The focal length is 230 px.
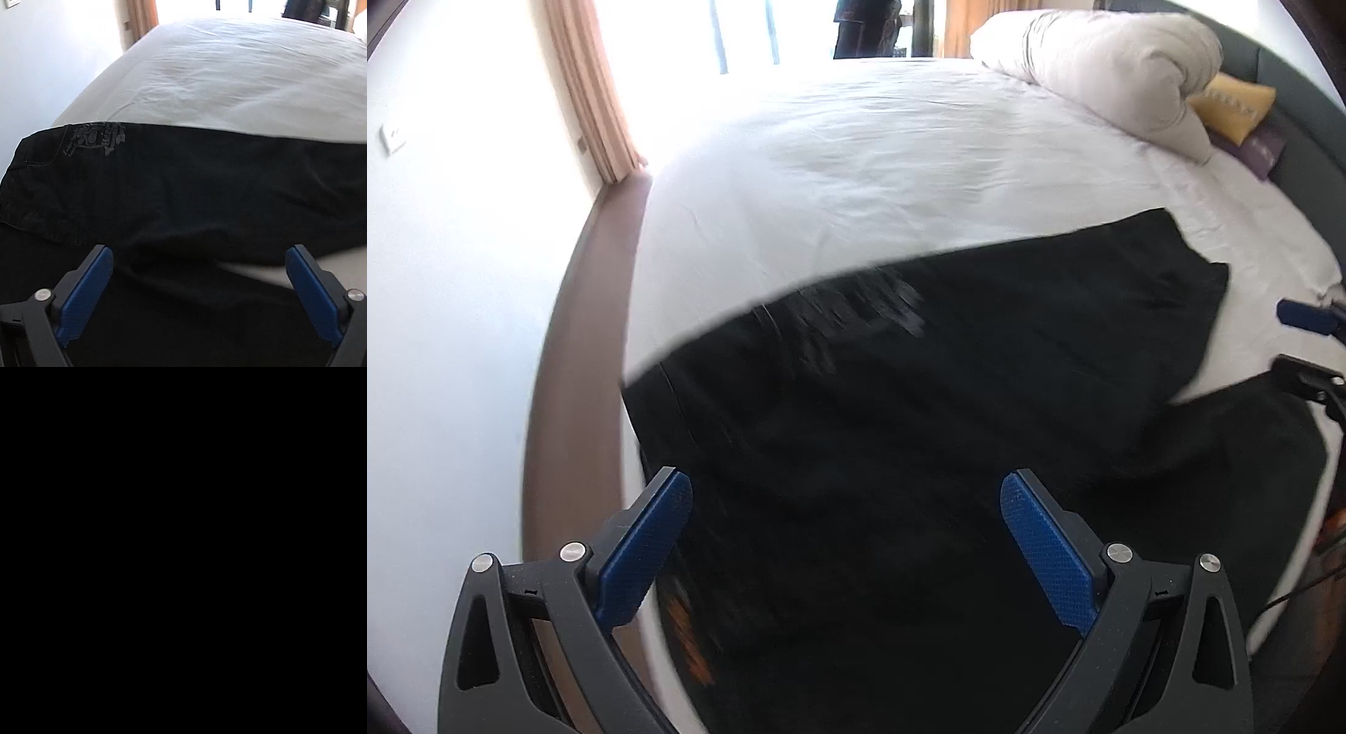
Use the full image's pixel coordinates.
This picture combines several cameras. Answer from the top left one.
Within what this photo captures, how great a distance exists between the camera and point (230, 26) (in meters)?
0.84

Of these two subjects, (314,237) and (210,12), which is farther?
(210,12)

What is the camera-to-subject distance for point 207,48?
0.66 metres

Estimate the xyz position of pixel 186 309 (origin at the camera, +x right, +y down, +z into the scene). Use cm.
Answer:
(0.1, 12.5, 21.0)

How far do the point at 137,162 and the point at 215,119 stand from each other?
0.16 metres

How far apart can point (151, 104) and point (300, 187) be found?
0.32 meters

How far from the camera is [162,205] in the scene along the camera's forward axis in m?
0.29

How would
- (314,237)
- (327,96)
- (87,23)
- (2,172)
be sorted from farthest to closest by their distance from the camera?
(87,23) > (2,172) > (327,96) > (314,237)

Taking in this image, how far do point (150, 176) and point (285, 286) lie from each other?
0.733 ft

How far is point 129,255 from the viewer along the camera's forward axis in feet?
0.79

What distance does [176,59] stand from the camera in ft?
1.99

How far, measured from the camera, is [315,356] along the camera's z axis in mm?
164

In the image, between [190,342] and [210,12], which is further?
[210,12]

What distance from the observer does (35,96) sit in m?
1.14

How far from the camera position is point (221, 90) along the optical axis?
1.557 ft

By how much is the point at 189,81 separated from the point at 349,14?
93.57 inches

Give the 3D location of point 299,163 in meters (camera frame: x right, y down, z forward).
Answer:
(0.176, -0.030, 0.327)
